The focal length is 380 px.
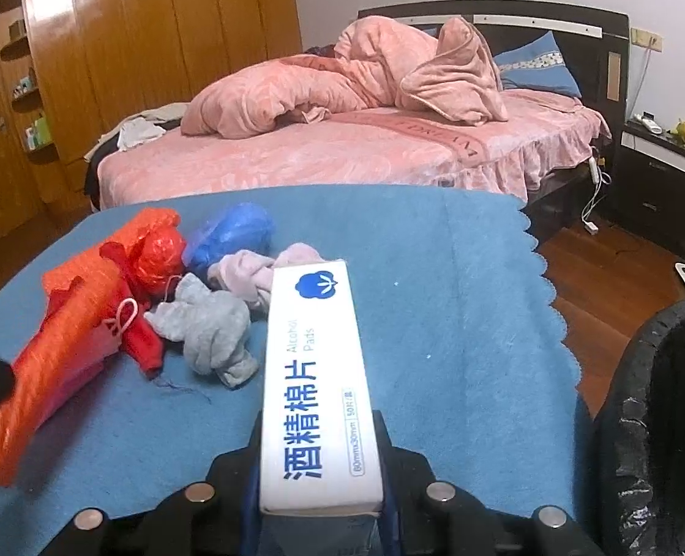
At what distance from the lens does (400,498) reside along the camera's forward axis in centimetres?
7.2

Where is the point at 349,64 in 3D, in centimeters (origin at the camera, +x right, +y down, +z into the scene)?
(3.5, -72.5, 112.6)

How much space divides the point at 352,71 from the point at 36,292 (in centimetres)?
112.2

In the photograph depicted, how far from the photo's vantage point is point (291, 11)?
9.392 ft

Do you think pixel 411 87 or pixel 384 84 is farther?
pixel 384 84

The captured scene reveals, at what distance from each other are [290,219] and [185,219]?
127 mm

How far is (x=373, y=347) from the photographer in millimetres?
204

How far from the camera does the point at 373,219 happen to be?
0.334 meters

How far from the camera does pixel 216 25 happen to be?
8.293 ft

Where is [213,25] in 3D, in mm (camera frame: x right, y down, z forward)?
(-1019, -2168, 2512)

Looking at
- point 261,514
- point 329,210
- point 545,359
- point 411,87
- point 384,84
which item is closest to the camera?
point 261,514

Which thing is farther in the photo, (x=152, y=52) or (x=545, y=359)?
(x=152, y=52)

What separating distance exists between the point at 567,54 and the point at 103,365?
2.135 meters

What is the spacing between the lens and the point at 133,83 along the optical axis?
7.589 ft

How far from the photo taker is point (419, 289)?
0.245 metres

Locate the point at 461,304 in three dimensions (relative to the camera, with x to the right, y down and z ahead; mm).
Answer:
(75, 15, 229)

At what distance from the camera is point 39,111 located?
6.571ft

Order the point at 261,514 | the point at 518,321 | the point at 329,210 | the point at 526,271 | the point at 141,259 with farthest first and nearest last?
the point at 329,210
the point at 526,271
the point at 141,259
the point at 518,321
the point at 261,514

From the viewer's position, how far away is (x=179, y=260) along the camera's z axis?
0.790ft

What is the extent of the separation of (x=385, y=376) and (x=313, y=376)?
0.288 feet

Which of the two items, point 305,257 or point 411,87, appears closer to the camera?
point 305,257

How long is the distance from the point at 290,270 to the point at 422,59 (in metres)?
1.100

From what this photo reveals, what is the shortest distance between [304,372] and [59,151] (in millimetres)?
3103
